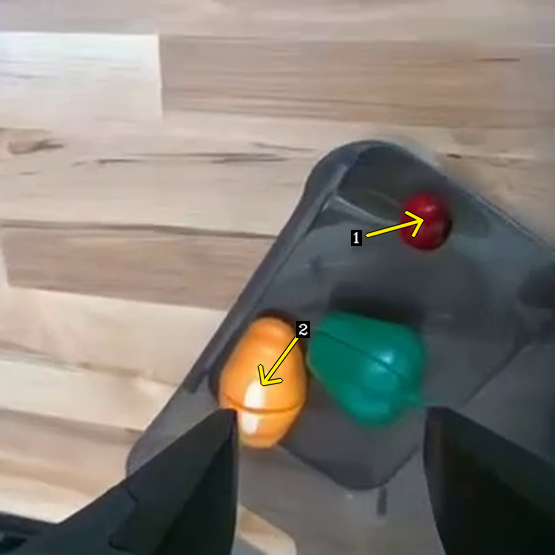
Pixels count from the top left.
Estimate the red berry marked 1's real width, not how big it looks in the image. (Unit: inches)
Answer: 0.8
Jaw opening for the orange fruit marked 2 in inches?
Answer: 1.7
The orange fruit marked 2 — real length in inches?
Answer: 2.7
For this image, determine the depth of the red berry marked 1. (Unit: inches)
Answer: 9.9
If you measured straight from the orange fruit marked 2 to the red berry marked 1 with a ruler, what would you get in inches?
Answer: 4.2
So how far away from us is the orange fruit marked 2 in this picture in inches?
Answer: 11.5
